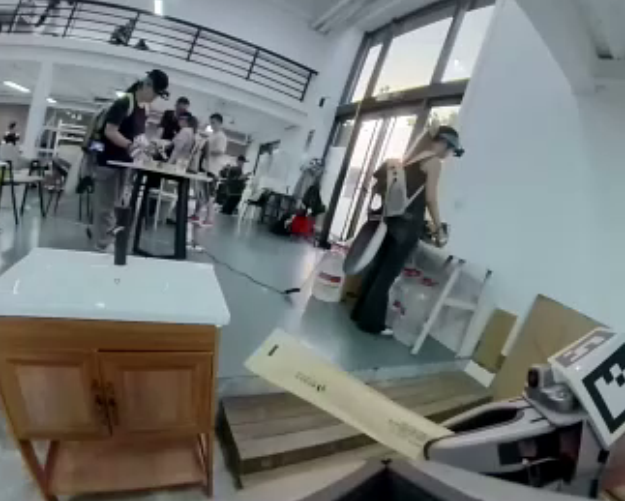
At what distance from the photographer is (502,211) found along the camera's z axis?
1.904m

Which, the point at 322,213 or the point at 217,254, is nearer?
the point at 217,254

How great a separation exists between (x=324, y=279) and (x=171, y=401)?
1.806 meters

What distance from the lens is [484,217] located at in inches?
79.80

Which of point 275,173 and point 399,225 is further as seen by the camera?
point 275,173

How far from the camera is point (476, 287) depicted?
1708mm

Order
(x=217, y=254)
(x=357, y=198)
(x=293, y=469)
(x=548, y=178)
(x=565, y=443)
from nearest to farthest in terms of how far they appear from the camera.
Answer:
(x=565, y=443) < (x=293, y=469) < (x=548, y=178) < (x=217, y=254) < (x=357, y=198)

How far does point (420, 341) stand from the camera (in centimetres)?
174.3

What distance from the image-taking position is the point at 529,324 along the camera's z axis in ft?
5.054

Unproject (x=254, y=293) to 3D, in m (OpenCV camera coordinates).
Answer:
(-0.431, 0.303, 2.190)

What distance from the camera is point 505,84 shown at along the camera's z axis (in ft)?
6.805

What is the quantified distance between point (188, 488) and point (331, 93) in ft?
18.688

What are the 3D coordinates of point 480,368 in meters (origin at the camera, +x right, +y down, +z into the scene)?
(1.222, 0.844, 1.775)

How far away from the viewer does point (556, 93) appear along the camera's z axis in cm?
166.5

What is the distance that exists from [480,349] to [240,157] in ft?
17.016

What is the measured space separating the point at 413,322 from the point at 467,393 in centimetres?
62.0

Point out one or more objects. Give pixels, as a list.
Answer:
- sink counter [105,289]

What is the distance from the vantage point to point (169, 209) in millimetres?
3692
